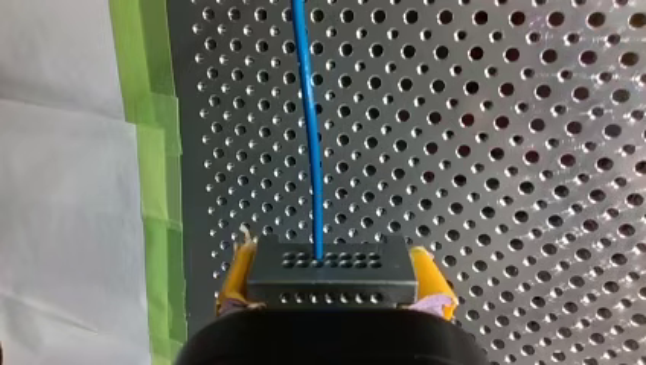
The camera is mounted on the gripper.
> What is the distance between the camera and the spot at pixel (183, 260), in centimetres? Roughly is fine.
approx. 40 cm
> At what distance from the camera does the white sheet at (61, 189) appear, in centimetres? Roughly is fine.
approx. 43 cm
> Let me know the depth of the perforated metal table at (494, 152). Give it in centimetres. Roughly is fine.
approx. 30 cm
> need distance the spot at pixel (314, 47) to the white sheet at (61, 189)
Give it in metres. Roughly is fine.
approx. 0.29 m
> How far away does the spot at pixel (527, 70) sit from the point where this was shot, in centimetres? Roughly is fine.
approx. 27 cm
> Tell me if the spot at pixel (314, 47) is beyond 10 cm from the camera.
yes
